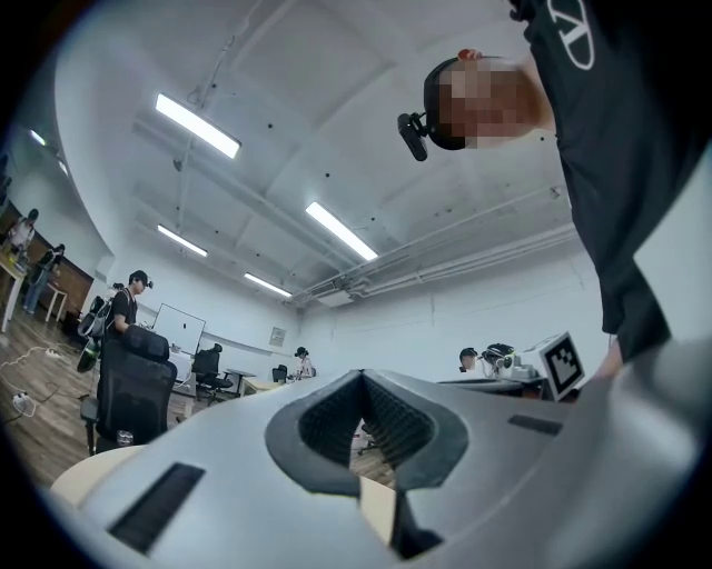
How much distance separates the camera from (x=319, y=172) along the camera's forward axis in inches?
88.48

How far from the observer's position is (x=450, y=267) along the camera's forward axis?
2560mm

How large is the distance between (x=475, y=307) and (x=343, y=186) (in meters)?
2.93

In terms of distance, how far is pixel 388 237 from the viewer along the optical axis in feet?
10.78

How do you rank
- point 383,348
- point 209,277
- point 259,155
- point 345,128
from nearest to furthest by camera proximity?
point 345,128 < point 259,155 < point 383,348 < point 209,277

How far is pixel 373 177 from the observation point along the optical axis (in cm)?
230.1

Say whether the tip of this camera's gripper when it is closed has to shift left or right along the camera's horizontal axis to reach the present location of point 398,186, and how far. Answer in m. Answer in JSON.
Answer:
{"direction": "right", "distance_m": 0.644}

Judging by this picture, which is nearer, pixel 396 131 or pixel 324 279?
pixel 396 131

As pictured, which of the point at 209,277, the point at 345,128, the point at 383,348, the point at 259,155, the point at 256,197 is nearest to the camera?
the point at 345,128

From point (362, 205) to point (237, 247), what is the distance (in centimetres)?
302.6

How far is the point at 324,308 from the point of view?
16.279 ft

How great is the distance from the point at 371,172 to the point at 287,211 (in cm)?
163.8

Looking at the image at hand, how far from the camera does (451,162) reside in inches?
77.57

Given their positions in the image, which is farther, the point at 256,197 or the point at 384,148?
the point at 256,197

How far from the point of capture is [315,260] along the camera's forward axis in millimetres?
3936

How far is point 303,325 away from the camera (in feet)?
17.50

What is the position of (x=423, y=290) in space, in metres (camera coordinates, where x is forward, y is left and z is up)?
(3.203, -1.307, -0.150)

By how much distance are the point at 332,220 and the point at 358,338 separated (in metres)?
2.70

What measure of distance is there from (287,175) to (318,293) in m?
2.69

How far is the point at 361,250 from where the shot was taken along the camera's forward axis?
2458mm

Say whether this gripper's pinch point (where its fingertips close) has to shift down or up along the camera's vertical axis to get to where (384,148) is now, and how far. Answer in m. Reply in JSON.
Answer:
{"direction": "up", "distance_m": 1.899}

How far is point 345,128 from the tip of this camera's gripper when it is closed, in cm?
260.1

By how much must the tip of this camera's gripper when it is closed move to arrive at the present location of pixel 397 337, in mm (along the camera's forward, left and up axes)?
(3035, -778, -1009)

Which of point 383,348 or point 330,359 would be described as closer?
point 383,348

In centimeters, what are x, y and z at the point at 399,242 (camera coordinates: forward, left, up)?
(340.0, -88.8, 84.5)

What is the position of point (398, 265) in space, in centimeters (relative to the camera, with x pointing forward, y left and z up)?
(372.2, -93.6, 40.9)

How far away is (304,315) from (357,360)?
2806mm
